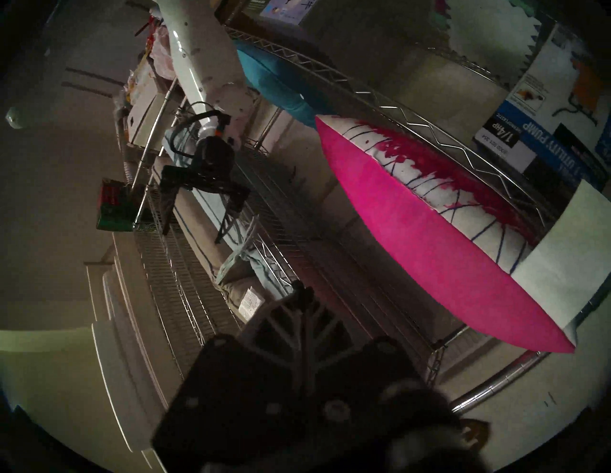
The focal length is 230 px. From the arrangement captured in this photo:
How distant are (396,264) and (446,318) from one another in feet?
0.862

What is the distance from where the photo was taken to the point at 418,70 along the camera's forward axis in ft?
2.580

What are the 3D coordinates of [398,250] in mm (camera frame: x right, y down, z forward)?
(130, 21, 313)

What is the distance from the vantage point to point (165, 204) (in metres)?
0.354

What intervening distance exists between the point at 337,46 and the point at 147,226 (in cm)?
117.0

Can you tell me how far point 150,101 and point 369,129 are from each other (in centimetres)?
115.8

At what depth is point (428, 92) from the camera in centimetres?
77.8

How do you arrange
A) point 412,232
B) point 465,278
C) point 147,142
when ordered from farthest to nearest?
point 147,142 → point 412,232 → point 465,278

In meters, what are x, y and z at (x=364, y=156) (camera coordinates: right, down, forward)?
(0.090, -0.117, 0.339)

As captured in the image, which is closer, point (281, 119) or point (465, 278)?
point (465, 278)

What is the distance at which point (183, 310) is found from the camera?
0.940 m

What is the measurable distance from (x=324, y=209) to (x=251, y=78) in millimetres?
663

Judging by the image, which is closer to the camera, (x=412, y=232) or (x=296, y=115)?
(x=412, y=232)

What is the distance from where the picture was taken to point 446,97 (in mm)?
739

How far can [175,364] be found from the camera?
2.486 feet

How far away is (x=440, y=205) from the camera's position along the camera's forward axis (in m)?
0.246

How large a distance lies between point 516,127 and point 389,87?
0.736 m

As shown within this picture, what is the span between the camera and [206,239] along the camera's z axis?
677 mm

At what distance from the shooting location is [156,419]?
63.4 cm

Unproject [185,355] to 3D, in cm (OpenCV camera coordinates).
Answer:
(-44.4, 45.1, 80.6)

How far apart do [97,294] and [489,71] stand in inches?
63.05

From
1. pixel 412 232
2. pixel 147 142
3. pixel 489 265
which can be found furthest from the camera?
pixel 147 142
